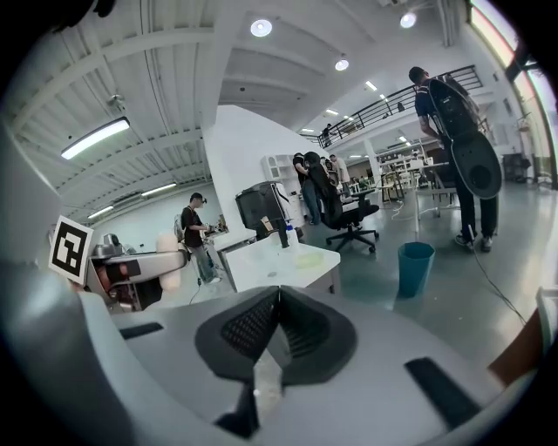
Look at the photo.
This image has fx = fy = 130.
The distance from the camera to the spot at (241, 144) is 2683 mm.
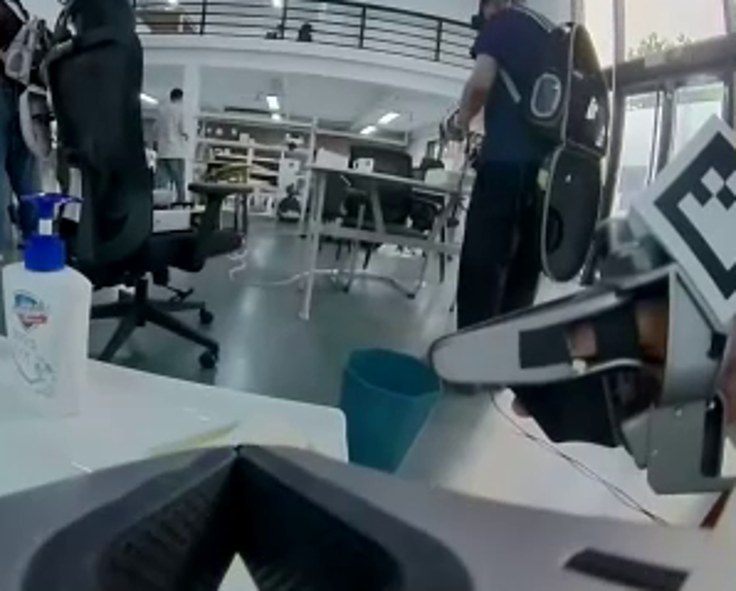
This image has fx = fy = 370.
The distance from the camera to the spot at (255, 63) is 4592 mm.
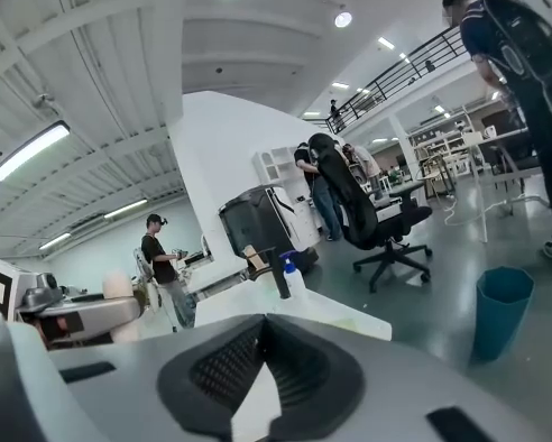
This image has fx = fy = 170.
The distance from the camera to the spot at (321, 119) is 5819 mm.
